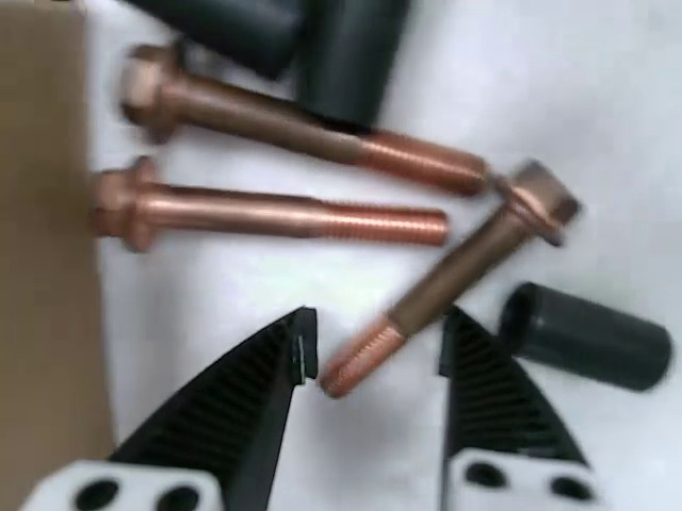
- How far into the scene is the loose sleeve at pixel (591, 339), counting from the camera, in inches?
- Roughly 4.5 in
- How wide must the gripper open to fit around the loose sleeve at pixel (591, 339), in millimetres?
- Roughly 18 mm
